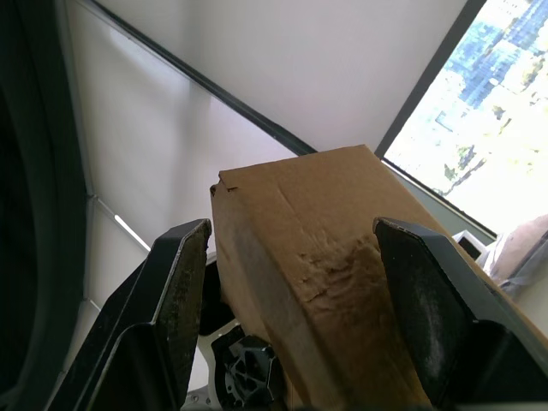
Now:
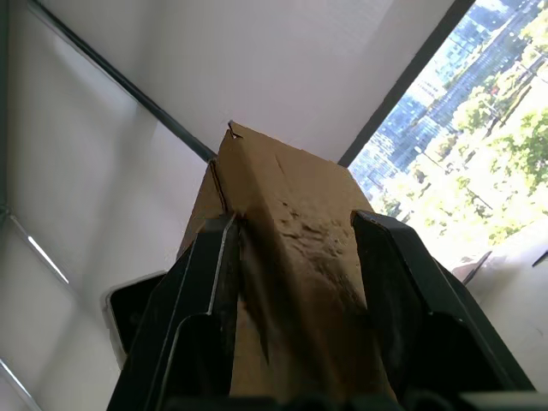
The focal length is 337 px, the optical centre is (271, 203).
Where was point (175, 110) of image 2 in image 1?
[227, 81]
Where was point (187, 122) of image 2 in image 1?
[239, 92]
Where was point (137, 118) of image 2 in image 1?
[192, 94]
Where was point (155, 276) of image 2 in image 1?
hidden
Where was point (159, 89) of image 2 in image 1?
[209, 63]
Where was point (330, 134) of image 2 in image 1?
[388, 85]
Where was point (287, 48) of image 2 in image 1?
out of view
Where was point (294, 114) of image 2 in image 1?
[347, 68]
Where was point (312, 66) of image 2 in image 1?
[361, 12]
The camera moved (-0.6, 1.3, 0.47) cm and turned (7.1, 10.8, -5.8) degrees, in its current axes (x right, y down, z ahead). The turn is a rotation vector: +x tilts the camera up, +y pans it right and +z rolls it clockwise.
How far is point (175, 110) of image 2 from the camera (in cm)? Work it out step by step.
Match in image 1: (227, 81)
Lens distortion: small
Corrected for the turn = (227, 81) rotated by (-7.1, -10.8, 5.8) degrees = (174, 116)
Disparity in y = 116 − 110 = 6 px, too small to triangulate
Depth by eye ≈ 81.1 cm
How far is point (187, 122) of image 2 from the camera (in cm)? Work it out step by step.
Match in image 1: (239, 92)
Lens distortion: small
Corrected for the turn = (239, 92) rotated by (-7.1, -10.8, 5.8) degrees = (185, 128)
Disparity in y = 128 − 122 = 6 px, too small to triangulate
Depth by eye ≈ 80.9 cm
